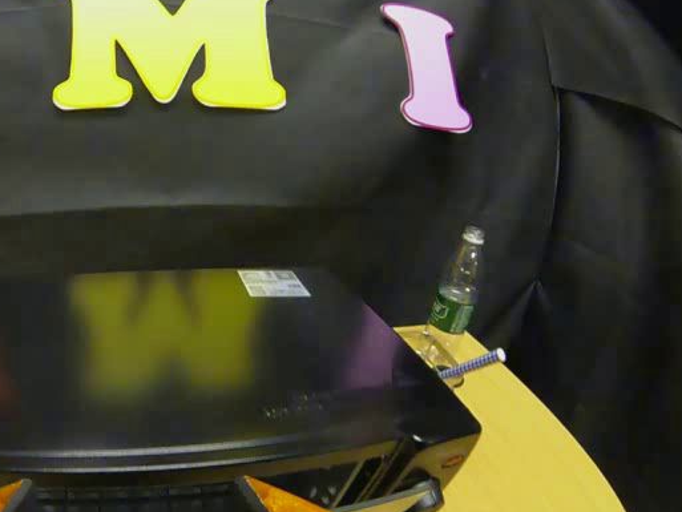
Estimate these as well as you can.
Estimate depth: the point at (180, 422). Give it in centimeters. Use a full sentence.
In camera coordinates, the point at (180, 422) has a depth of 15.9 cm.
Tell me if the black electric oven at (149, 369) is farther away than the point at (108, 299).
No
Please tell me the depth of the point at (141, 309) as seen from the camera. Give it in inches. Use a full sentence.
Relative to the camera, the point at (141, 309) sits at a depth of 9.7 in.
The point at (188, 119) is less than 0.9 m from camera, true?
Yes
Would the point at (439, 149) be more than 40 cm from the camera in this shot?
Yes
